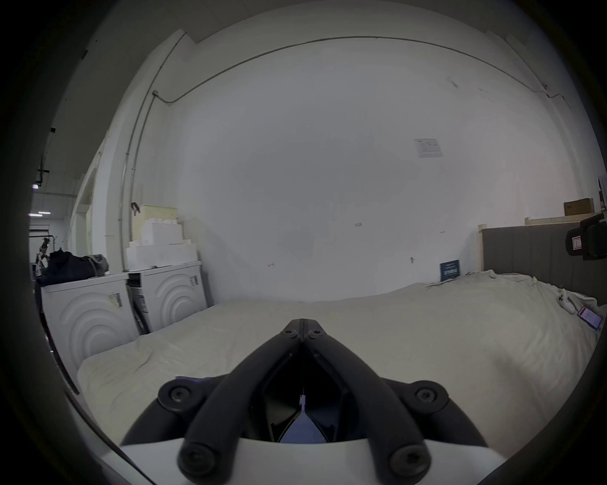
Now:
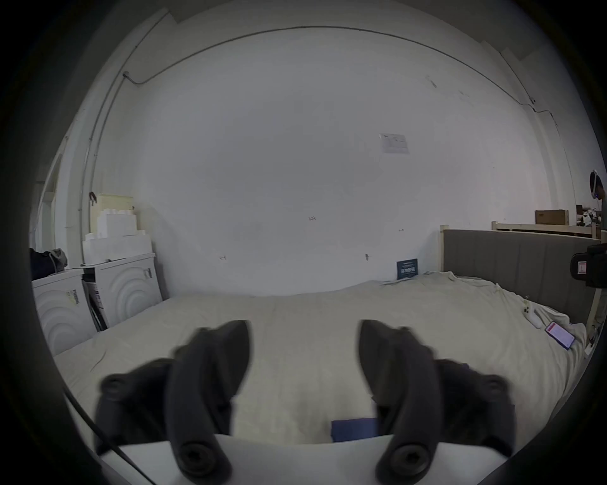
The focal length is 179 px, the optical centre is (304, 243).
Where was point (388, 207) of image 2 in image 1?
[428, 210]
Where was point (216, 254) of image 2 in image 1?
[264, 262]
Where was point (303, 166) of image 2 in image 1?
[346, 175]
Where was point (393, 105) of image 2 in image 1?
[421, 110]
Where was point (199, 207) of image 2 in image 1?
[245, 217]
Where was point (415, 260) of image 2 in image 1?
[457, 262]
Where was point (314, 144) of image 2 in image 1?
[354, 153]
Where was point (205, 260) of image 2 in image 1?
[252, 267]
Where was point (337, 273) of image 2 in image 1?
[384, 277]
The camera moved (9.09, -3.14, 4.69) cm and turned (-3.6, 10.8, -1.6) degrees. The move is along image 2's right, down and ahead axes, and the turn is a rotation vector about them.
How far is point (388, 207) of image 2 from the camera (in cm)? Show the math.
Match in image 1: (428, 210)
Lens distortion: too large to triangulate
Depth by eye ≈ 111.4 cm
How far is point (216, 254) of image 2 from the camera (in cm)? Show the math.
Match in image 1: (264, 262)
Lens distortion: too large to triangulate
Depth by eye ≈ 116.5 cm
